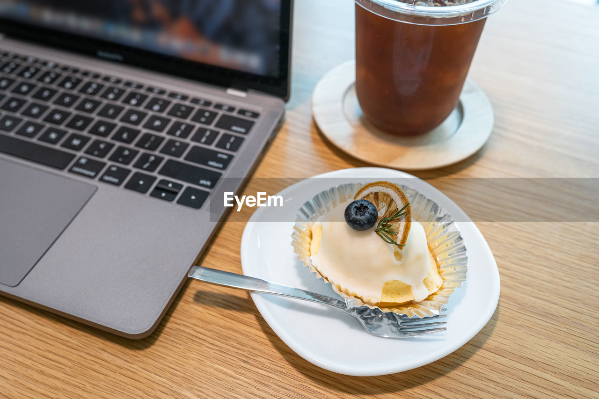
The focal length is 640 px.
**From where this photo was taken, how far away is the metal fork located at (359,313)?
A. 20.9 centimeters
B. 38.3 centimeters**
B

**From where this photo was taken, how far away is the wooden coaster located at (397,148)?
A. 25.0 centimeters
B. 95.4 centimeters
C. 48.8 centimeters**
C

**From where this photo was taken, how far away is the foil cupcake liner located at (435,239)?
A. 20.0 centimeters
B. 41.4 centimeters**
B

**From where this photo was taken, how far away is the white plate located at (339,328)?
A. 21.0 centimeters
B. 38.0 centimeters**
B

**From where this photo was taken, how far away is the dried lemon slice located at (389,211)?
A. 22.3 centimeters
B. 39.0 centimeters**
B

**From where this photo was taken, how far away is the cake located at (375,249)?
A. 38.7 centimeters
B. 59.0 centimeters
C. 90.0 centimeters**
A

